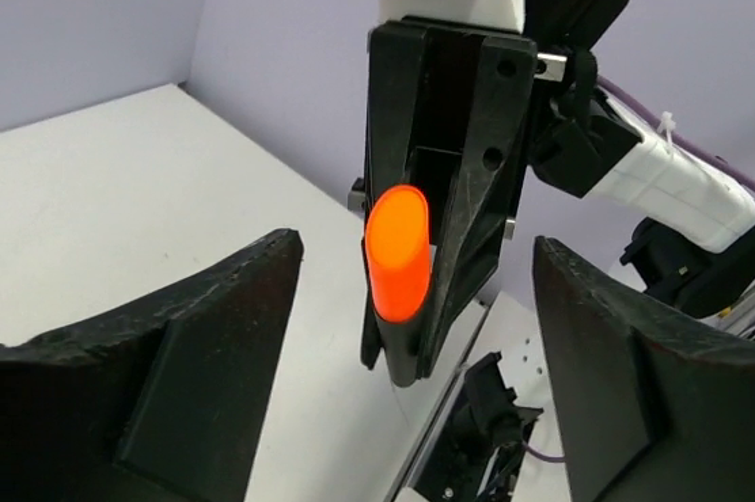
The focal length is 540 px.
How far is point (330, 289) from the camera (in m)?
0.77
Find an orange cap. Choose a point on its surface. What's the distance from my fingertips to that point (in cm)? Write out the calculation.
Where the fingertips would meet: at (412, 245), depth ≈ 14.9 cm
Orange cap: at (397, 228), depth ≈ 14.5 cm
Ahead = object depth − fingertip depth = 14.5 − 14.9 = -0.4 cm
Right of the fingertips ≈ -0.4 cm
Down from the fingertips ≈ -0.5 cm
Total distance = √(ahead² + right² + down²) = √((-0.4)² + (-0.4)² + (-0.5)²) = 0.8 cm
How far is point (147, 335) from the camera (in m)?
0.08
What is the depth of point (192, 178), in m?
0.81
